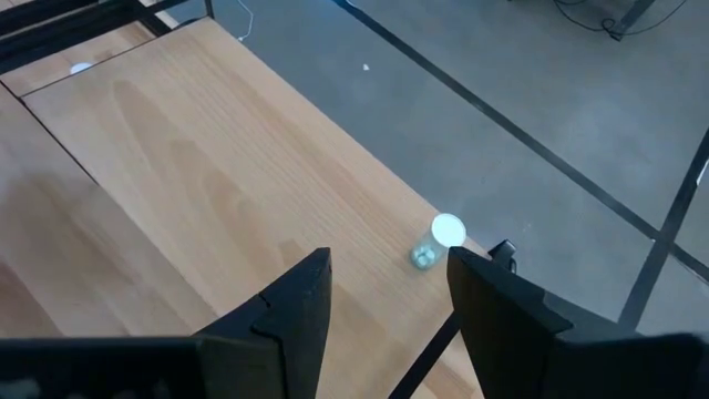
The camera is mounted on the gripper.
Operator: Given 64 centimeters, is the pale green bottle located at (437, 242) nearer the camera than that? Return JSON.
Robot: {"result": true}
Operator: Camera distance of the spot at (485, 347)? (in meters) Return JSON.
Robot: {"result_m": 0.081}
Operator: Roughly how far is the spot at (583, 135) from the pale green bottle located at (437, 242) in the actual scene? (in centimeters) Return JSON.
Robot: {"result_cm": 197.8}
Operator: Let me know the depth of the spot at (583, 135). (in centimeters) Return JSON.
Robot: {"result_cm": 185.9}
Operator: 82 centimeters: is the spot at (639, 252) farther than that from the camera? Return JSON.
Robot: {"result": true}
